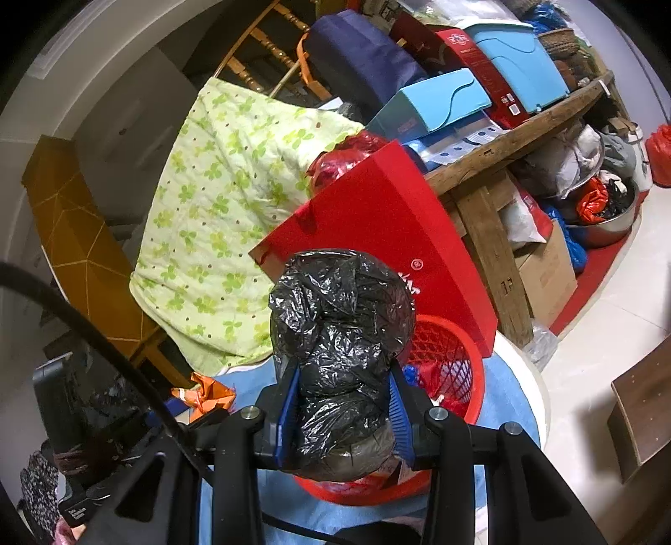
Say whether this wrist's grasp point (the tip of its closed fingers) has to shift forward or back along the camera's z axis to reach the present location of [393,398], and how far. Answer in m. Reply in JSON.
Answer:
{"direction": "back", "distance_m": 0.030}

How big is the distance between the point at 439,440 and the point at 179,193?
1.48 m

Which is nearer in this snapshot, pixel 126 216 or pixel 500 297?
pixel 500 297

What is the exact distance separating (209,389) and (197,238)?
1.21 m

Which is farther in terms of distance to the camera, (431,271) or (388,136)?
(388,136)

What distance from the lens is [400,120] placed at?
0.47 metres

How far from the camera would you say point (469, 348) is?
226 millimetres

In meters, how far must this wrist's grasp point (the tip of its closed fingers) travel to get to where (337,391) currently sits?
0.03

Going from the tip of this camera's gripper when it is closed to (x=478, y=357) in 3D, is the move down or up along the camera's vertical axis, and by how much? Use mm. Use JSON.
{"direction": "down", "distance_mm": 22}

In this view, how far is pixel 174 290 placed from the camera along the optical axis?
1.19 metres

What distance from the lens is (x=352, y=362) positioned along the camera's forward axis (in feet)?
0.35

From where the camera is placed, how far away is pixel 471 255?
51.3 centimetres

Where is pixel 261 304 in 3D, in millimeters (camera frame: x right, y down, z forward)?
(-372, 42, 1188)

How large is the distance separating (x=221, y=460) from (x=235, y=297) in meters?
1.25

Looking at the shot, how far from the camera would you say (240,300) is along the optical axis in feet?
3.94

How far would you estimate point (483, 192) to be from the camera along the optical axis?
46.9cm

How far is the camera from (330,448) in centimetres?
9.4

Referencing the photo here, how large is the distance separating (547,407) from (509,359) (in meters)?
0.11

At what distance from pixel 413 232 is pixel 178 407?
1.023 feet

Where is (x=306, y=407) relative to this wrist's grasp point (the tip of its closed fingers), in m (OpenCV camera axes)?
(-0.015, 0.011, -0.027)

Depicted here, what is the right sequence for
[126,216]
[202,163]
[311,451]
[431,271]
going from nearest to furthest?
1. [311,451]
2. [431,271]
3. [202,163]
4. [126,216]

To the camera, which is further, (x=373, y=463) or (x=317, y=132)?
(x=317, y=132)

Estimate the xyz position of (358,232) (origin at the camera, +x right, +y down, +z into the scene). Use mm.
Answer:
(21, -73, 293)

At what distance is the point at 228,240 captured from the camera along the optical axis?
1169 millimetres

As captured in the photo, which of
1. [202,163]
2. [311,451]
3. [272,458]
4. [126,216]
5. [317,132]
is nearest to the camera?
[272,458]

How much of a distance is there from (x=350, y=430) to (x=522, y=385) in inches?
13.45

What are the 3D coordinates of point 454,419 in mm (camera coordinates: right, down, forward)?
(38, 41, 72)
